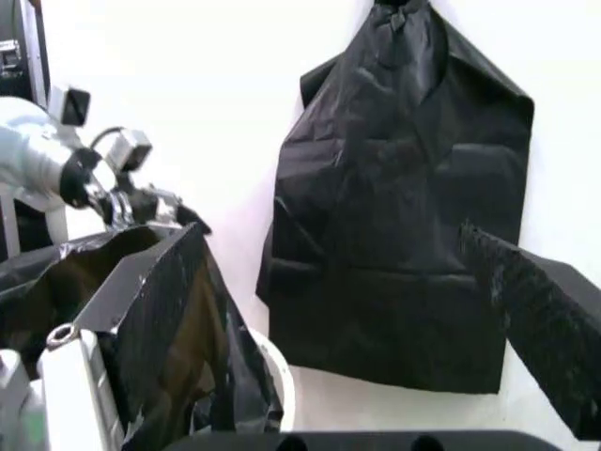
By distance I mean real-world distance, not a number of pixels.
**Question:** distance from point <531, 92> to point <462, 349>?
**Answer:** I'd say 9.0 in.

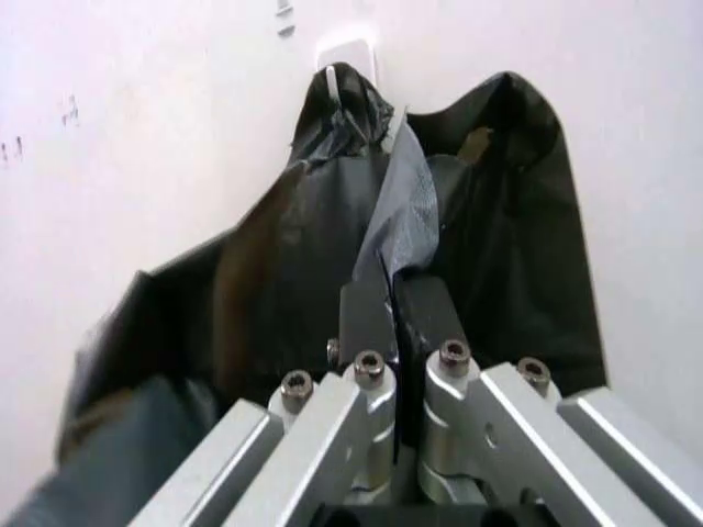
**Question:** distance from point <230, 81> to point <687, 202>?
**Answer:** I'd say 13.9 in.

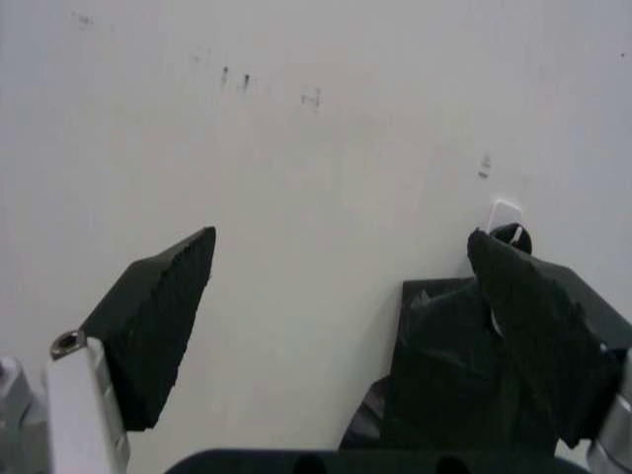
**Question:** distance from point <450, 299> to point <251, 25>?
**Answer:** I'd say 15.8 in.

